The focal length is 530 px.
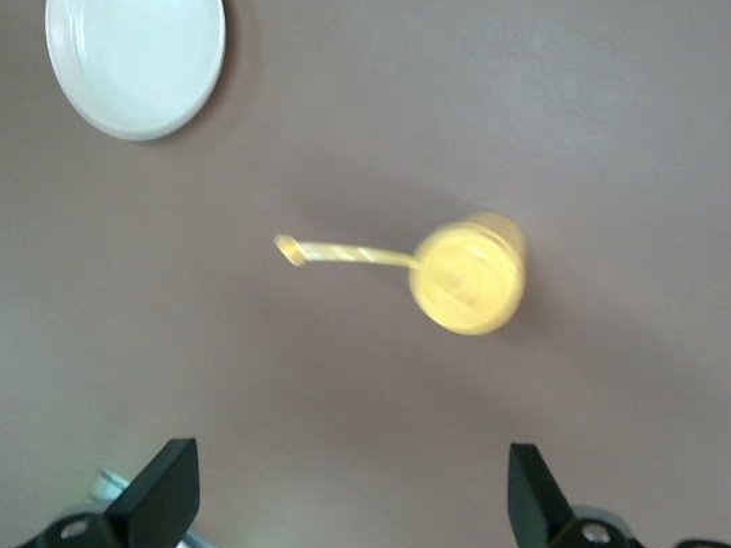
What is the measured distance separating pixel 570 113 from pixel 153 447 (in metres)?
0.569

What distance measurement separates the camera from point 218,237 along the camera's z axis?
0.547m

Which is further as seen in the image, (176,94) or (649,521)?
(176,94)

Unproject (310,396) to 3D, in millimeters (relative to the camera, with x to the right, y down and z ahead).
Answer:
(-56, 125, 550)

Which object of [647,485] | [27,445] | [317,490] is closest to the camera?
[647,485]

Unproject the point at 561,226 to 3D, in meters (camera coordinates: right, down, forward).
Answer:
(0.167, -0.040, 0.442)

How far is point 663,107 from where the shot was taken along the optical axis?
40.0 cm

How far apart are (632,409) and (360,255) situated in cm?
27.9

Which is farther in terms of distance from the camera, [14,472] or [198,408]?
[14,472]

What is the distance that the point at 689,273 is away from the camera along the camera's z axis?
417 mm

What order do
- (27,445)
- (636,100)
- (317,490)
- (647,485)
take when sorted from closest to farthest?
(636,100)
(647,485)
(317,490)
(27,445)

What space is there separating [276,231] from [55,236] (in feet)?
0.906

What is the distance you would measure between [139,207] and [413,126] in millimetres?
307

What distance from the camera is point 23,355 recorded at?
2.161 ft

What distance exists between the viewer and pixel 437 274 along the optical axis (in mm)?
310

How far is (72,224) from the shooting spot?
1.970ft

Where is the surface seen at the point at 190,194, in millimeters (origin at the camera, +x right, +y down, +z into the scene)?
(-179, -82, 547)

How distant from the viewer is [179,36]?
1.675 feet

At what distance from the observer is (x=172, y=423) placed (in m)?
0.611

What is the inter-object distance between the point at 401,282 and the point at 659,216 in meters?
0.228

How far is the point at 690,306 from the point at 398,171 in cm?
27.3

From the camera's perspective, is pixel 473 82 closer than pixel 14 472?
Yes

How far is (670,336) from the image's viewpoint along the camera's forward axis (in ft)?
1.416
